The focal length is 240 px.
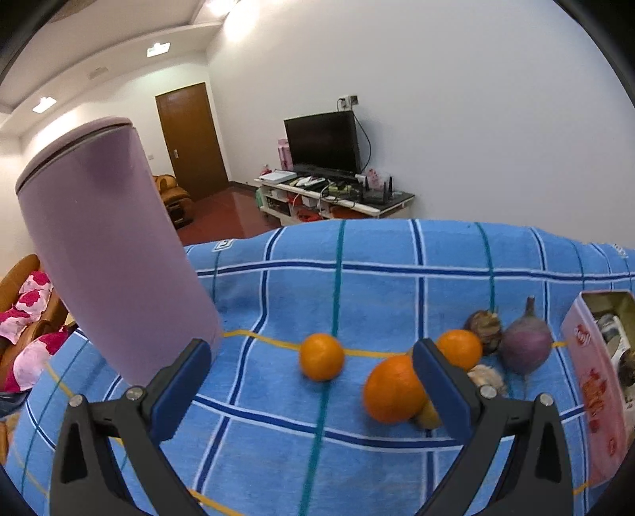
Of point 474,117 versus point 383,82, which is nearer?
point 474,117

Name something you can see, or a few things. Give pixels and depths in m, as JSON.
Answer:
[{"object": "bigger orange", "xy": [391, 391], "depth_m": 0.130}, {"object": "blue checked cloth", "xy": [278, 417], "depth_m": 0.155}, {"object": "small orange", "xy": [322, 356], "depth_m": 0.173}]

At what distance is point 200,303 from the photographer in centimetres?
21.2

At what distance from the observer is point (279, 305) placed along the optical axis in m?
0.24

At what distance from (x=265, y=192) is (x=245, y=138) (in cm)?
127.2

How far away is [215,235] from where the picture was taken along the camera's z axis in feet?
7.82

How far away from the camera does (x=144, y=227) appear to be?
14.4cm

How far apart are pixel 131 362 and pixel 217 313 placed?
0.367 feet

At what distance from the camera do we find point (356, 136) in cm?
146.9

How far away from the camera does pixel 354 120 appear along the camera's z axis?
52.75 inches

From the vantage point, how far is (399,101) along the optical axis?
3.653ft

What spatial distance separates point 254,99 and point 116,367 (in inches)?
117.64

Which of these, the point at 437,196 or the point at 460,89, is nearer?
the point at 460,89

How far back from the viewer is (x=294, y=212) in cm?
202.0

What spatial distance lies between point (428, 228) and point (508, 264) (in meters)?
0.10

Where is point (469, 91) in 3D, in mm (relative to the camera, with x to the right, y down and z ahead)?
(791, -901, 756)

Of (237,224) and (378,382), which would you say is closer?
(378,382)

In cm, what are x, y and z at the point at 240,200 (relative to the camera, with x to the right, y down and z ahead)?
(-99.2, -101.2, 325.5)
